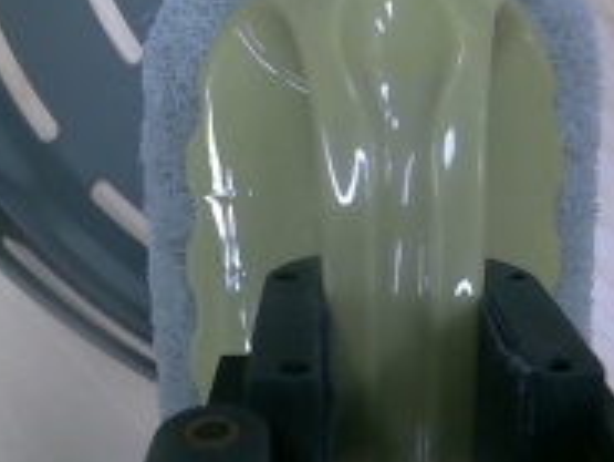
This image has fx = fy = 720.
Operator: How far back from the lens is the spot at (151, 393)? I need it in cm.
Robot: around 25.7cm
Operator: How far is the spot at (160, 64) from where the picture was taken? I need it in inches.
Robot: around 5.1in
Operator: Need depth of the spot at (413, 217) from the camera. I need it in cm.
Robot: around 9.4cm
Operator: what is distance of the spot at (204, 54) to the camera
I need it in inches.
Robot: around 4.9in
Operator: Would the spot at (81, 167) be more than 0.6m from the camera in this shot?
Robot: no
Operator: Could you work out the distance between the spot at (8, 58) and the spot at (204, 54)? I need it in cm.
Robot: around 16.4cm
